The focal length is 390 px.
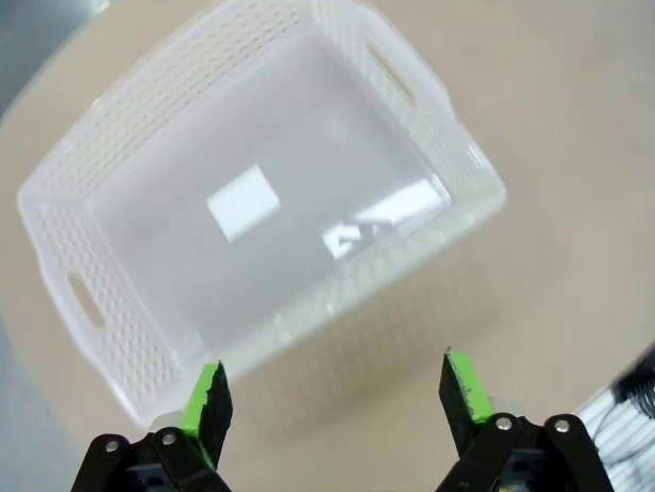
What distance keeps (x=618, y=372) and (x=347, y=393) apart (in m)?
0.25

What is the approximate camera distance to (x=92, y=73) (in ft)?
0.99

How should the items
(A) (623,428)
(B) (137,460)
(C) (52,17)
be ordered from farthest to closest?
(C) (52,17) > (A) (623,428) > (B) (137,460)

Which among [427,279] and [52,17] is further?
[52,17]

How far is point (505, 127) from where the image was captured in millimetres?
268

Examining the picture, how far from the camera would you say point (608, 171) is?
0.853ft

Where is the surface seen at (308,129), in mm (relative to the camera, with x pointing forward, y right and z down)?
(283, -14, -87)

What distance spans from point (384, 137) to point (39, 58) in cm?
149.9

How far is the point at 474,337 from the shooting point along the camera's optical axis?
0.915ft

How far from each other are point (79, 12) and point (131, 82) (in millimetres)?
1322

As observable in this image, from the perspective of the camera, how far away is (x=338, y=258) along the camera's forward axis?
0.937 ft

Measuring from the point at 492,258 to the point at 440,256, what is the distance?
4.1cm

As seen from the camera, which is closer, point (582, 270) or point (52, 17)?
point (582, 270)

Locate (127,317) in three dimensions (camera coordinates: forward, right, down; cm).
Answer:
(28.6, -16.4, 5.8)

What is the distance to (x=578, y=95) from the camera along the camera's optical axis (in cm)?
26.0

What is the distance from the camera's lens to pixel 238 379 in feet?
0.98

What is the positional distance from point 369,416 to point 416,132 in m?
0.22

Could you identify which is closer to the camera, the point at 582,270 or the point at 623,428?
the point at 582,270

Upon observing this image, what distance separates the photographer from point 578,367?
27.1 centimetres

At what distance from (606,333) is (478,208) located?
193mm

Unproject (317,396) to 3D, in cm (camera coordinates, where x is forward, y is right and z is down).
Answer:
(29.3, -0.8, 12.0)

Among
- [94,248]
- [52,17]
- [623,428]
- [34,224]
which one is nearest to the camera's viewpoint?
[34,224]

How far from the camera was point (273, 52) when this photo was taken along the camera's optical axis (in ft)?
0.93
